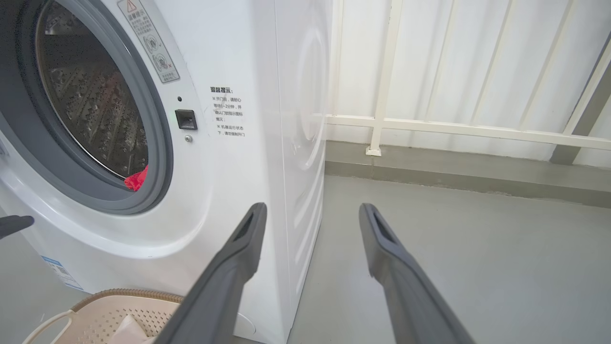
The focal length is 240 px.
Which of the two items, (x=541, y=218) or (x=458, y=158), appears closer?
(x=541, y=218)

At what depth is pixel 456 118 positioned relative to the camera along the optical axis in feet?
3.12

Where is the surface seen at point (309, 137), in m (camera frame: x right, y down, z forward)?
(0.009, -0.056, 0.397)

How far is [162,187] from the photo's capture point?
309mm

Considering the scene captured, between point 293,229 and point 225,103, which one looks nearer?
point 225,103

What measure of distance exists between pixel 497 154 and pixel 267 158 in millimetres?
1217

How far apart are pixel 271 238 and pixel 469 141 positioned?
3.639 feet

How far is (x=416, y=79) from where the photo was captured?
0.91 metres

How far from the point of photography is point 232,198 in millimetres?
264

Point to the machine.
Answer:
(310, 215)

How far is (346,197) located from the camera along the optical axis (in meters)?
0.86

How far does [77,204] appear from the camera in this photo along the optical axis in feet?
1.24

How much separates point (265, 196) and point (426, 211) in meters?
0.72

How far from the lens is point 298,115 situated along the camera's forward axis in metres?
0.32

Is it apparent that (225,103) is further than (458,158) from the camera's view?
No

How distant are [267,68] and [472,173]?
98.0 cm

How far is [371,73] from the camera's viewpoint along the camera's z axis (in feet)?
2.99

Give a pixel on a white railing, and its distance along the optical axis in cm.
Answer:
(429, 126), 92.7 cm

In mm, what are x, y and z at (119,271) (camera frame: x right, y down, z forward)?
(-343, 187, 417)
